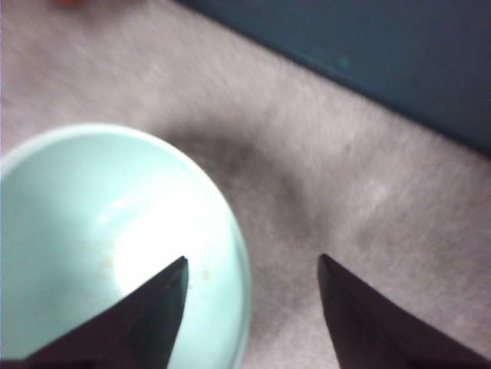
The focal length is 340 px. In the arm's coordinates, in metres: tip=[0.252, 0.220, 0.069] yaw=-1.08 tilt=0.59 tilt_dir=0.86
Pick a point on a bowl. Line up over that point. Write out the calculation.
Bowl: at (104, 203)
Where the gripper would land: (275, 261)
Offset right in the picture: about -0.084 m
Offset up in the picture: about 0.028 m
Picture right, in the arm's axes = (cos(yaw), sin(yaw)) = (cos(-1.08), sin(-1.08)) = (0.471, -0.882)
Picture up, in the arm's axes = (-sin(yaw), cos(yaw)) = (0.882, 0.471)
Move = offset right * picture right + offset up * picture up = -0.084 * (0.471, -0.882) + 0.028 * (0.882, 0.471) = (-0.015, 0.087) m
Target = tip + move = (0.252, 0.220) + (-0.015, 0.087) = (0.237, 0.307) m
Distance to move = sqrt((-0.015)^2 + 0.087^2) = 0.088 m
Lined up to begin with (within 0.02 m)? 0.088 >= 0.02, so no
